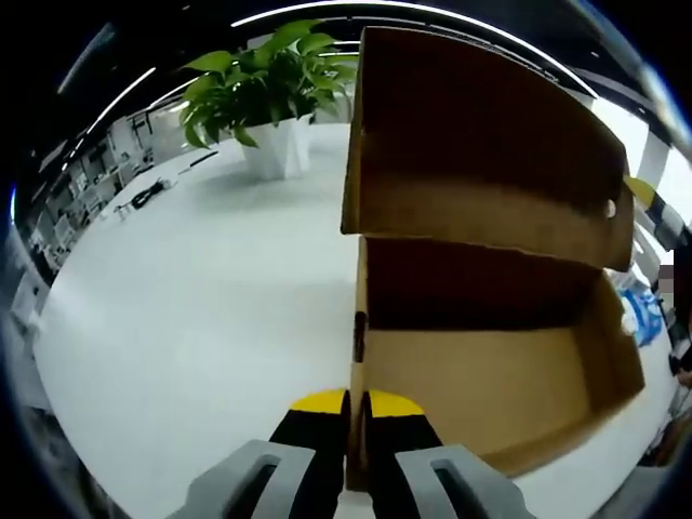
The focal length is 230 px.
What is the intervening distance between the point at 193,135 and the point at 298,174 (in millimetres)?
265

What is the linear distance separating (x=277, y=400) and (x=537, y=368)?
251mm

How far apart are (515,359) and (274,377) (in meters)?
0.23

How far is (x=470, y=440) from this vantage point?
12.7cm

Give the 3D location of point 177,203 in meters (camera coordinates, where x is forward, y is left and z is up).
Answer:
(0.389, 0.419, 0.178)

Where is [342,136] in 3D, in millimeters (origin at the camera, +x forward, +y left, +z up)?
(618, 48, 452)

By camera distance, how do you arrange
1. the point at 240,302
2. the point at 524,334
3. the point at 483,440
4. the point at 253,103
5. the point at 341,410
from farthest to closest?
the point at 253,103 → the point at 240,302 → the point at 524,334 → the point at 483,440 → the point at 341,410

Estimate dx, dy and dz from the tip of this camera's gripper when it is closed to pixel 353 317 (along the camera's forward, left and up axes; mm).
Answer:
(99, 2, 14)

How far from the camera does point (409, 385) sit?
0.530ft

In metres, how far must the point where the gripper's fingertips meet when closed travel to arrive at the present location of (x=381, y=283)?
0.07

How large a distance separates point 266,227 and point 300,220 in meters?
0.05

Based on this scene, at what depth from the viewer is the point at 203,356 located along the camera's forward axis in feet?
0.61

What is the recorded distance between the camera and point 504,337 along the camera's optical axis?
0.611ft

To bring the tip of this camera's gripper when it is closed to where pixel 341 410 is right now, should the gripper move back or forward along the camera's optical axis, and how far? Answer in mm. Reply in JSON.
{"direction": "back", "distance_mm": 40}

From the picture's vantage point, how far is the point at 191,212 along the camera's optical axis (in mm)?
357

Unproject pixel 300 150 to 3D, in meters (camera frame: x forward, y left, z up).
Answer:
(0.403, 0.117, 0.265)

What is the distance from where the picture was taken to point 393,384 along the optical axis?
0.533 feet

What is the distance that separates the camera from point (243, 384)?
17.3 centimetres

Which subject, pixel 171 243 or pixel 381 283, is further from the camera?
pixel 171 243

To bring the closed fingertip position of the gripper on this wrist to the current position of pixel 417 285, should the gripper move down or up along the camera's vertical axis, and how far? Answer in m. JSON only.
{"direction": "up", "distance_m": 0.046}

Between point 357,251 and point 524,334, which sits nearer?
point 524,334

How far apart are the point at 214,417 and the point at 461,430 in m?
0.21

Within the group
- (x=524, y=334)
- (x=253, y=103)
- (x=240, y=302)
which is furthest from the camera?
(x=253, y=103)

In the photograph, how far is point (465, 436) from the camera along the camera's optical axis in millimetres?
131

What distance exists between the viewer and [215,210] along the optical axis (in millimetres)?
353

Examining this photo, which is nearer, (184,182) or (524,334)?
(524,334)
